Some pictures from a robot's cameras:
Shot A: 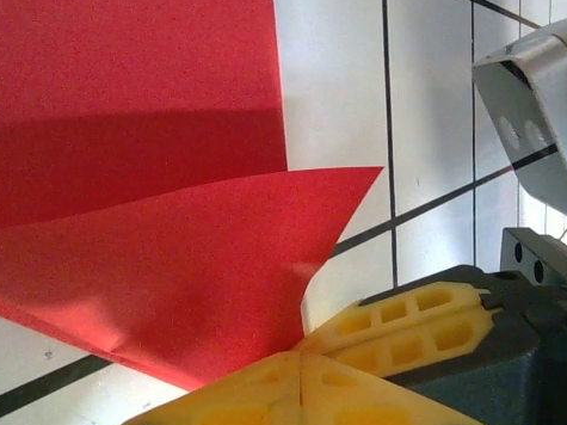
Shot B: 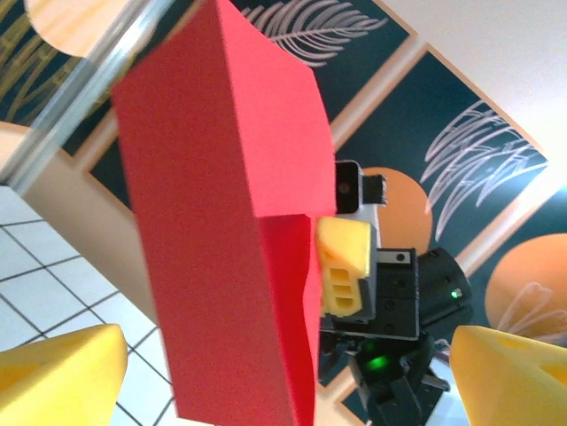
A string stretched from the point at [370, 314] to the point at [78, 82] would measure 725 millimetres.
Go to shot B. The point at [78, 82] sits 676 millimetres from the camera.
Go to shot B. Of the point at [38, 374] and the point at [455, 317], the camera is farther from the point at [455, 317].
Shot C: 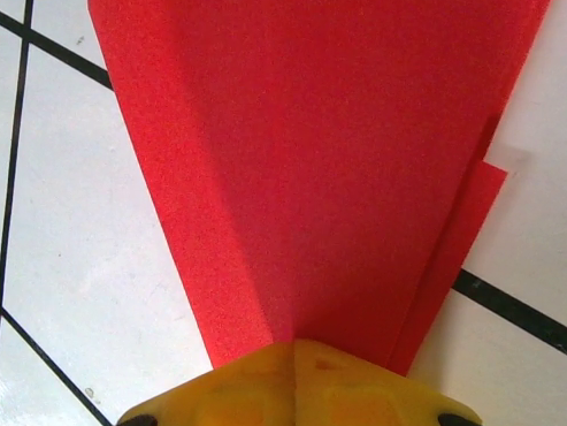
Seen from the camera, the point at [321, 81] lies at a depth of 78 millimetres.
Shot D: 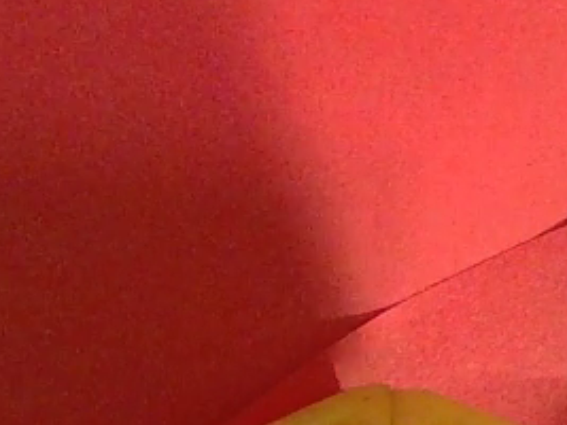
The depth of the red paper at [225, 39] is 84 millimetres.
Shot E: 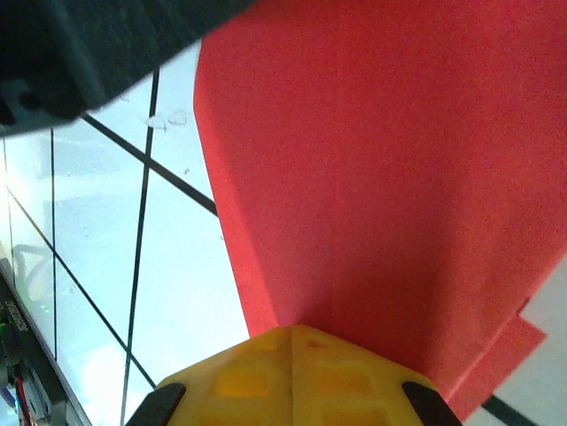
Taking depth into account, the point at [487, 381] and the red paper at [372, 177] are 44 millimetres apart.
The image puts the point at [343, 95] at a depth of 74 millimetres.
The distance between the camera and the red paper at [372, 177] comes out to 73 millimetres.
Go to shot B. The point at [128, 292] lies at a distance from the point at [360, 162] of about 525 millimetres.
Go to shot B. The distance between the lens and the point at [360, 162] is 674 millimetres.
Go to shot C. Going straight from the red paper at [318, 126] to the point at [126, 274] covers 72 millimetres.
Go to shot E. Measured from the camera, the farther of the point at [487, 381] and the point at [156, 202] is the point at [156, 202].
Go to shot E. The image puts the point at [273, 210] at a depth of 92 millimetres.
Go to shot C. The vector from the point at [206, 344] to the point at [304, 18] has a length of 77 millimetres.
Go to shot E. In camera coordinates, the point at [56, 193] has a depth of 204 millimetres.
